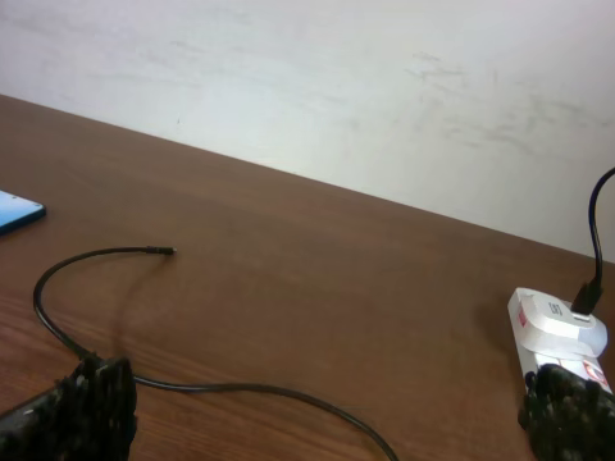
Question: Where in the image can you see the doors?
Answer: Not visible.

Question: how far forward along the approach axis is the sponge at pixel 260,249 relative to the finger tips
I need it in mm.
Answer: Not in this picture.

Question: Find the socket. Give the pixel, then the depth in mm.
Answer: 556,325, 340 mm

